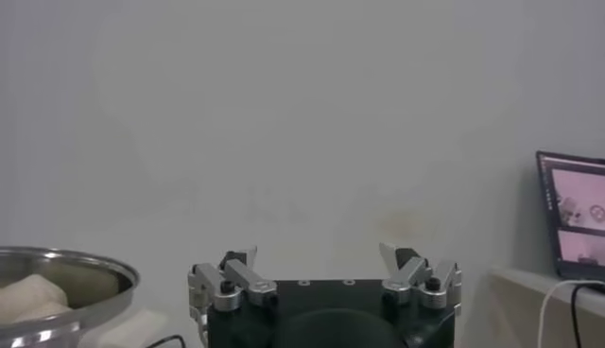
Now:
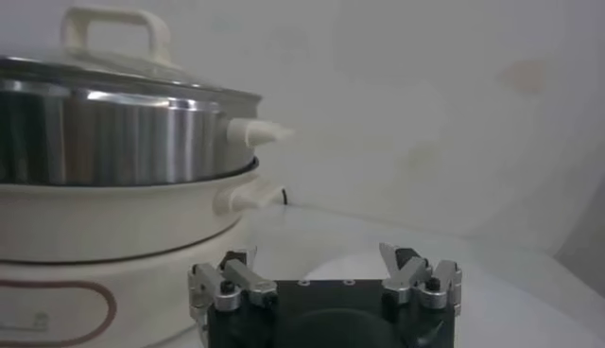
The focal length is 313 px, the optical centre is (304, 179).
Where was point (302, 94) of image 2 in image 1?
[206, 234]
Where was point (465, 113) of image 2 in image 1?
[353, 255]
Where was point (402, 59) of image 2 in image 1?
[296, 206]
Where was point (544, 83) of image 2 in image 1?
[412, 230]
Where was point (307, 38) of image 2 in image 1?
[212, 183]
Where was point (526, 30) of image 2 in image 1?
[392, 188]
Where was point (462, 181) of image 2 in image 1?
hidden
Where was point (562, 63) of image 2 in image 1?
[423, 215]
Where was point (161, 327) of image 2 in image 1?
out of view
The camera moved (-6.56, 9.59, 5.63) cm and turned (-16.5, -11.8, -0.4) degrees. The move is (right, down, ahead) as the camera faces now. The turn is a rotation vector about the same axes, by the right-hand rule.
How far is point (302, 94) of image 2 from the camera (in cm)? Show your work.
Same point in image 1: (206, 234)
Lens distortion: small
Without the rotation = (206, 234) rotated by (16.5, 11.8, 0.4) degrees = (274, 142)
Disparity in y = 142 − 94 = 48 px
Pixels from centre = 142 − 179 = -37 px
Depth = (focal length × move down − pixels from centre × move ahead) / disparity = (313 × 9.59 − (-37) × 5.63) / 48 = (3001.67 − (-208.31)) / 48 = 3209.98 / 48 = 66.9 cm
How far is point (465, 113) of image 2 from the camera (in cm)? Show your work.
Same point in image 1: (353, 255)
Lens distortion: small
Without the rotation = (353, 255) rotated by (16.5, 11.8, 0.4) degrees = (420, 165)
Disparity in y = 165 − 113 = 52 px
Pixels from centre = 165 − 179 = -14 px
Depth = (focal length × move down − pixels from centre × move ahead) / disparity = (313 × 9.59 − (-14) × 5.63) / 52 = (3001.67 − (-78.82)) / 52 = 3080.49 / 52 = 59.2 cm
